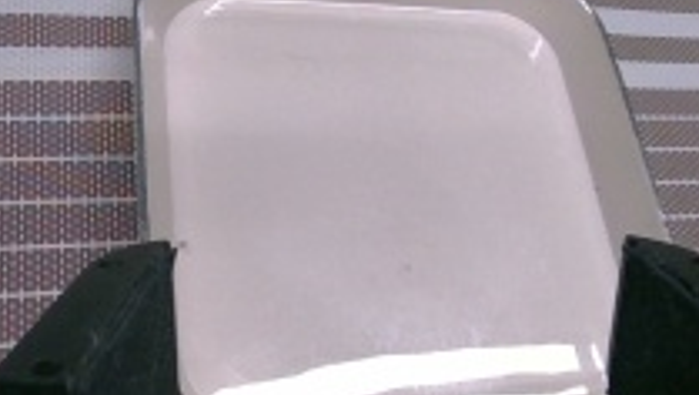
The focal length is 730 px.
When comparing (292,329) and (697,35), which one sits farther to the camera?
(697,35)

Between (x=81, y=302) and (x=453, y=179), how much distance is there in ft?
0.526

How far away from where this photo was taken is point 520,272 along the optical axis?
219mm

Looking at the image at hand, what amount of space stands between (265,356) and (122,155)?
6.9cm

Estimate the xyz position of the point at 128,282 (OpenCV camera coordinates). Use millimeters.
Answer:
(-26, 10, 85)

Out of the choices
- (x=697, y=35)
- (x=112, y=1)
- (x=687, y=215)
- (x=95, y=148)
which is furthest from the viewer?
(x=697, y=35)

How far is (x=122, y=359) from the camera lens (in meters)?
0.075

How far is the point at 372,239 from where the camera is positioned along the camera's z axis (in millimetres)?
210

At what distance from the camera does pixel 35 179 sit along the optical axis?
0.192 metres

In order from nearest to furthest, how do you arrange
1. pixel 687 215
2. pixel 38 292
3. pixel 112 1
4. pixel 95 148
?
pixel 38 292 → pixel 95 148 → pixel 112 1 → pixel 687 215

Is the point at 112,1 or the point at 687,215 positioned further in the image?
the point at 687,215

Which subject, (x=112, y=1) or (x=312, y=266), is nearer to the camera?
(x=312, y=266)

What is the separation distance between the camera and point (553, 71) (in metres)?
0.259

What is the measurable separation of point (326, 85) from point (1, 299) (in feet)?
0.370

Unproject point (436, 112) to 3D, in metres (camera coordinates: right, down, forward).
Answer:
(0.028, -0.027, 0.237)

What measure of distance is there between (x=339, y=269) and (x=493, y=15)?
0.378 feet

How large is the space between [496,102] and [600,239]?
5.6cm

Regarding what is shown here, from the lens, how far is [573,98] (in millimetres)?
256

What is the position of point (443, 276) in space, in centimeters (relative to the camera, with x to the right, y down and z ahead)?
(2.7, 2.3, 21.1)

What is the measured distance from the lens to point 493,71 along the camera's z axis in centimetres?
25.1

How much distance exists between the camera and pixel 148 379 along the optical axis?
0.084 metres

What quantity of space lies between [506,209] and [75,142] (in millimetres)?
129

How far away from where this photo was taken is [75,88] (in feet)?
0.678
